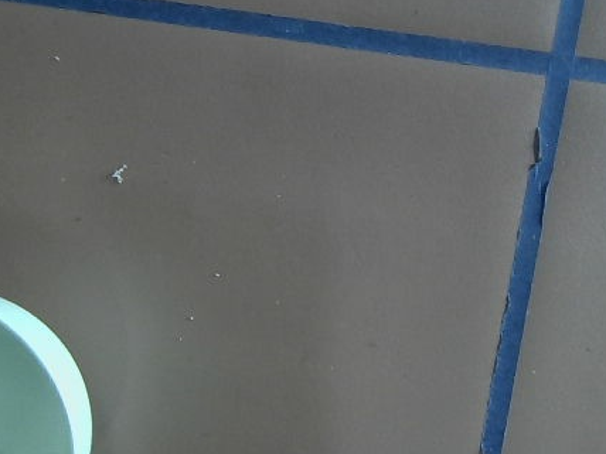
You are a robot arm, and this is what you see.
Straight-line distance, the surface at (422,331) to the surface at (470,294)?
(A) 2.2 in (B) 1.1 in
B

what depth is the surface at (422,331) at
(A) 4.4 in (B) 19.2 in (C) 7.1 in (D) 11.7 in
D

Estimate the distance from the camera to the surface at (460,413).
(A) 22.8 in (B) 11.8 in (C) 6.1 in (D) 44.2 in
B

